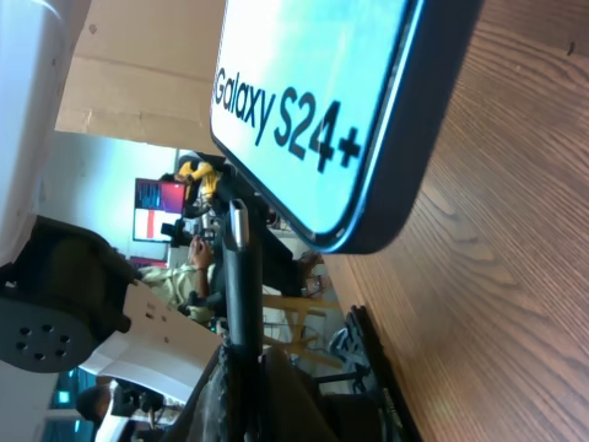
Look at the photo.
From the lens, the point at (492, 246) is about 0.362 meters away.
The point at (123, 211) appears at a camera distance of 3.670 meters.
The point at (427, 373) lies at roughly 0.422 meters from the camera.
